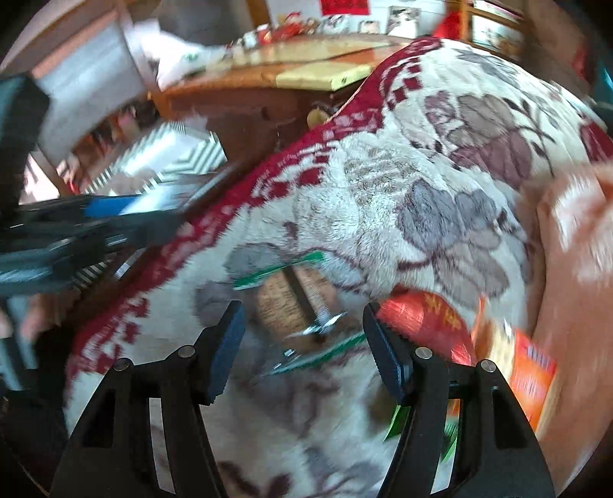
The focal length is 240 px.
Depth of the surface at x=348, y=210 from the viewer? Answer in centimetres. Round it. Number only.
20
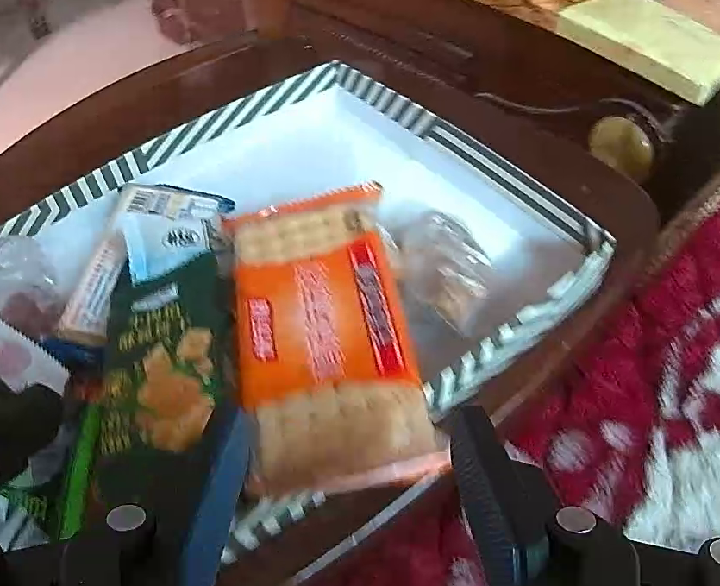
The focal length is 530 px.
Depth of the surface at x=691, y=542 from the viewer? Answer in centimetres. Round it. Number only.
18
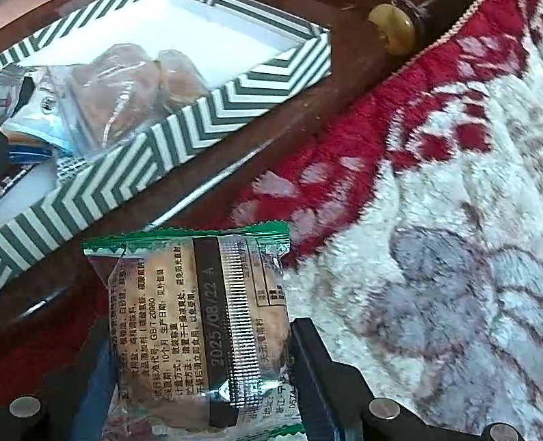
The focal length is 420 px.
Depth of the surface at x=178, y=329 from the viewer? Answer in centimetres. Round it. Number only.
11
